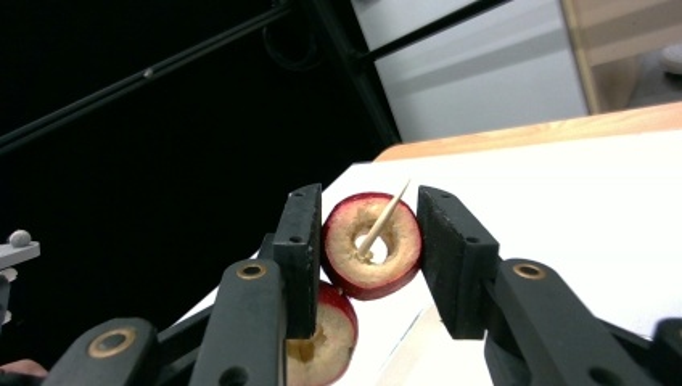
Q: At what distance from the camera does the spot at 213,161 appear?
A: 50.1 inches
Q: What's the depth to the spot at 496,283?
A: 2.7 inches
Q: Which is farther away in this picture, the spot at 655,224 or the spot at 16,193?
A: The spot at 16,193
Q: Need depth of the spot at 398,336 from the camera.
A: 10.2 inches
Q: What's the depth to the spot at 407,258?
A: 3.4 inches
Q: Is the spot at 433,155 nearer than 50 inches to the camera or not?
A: Yes
